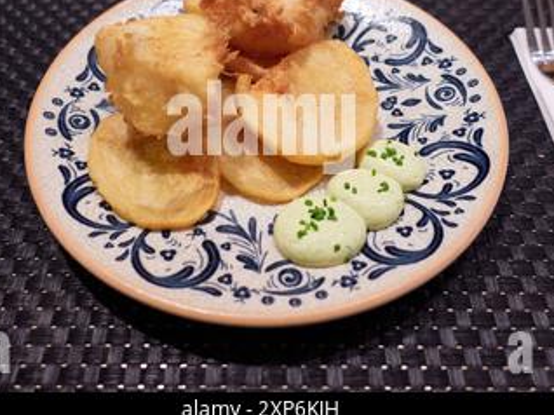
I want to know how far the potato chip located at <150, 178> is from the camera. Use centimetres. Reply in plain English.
About 49.1 centimeters from the camera.

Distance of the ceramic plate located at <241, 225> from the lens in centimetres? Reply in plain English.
47.8 centimeters from the camera.

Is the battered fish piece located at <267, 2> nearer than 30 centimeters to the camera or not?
No

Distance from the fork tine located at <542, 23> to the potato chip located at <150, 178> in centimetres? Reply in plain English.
It's about 26.5 centimeters.

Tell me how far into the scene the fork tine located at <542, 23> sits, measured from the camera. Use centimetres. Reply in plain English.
I'd estimate 61.0 centimeters.

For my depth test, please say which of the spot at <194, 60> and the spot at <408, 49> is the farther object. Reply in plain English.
The spot at <408, 49> is farther.

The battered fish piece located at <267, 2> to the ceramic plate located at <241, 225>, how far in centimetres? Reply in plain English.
About 11.9 centimeters, straight-line.

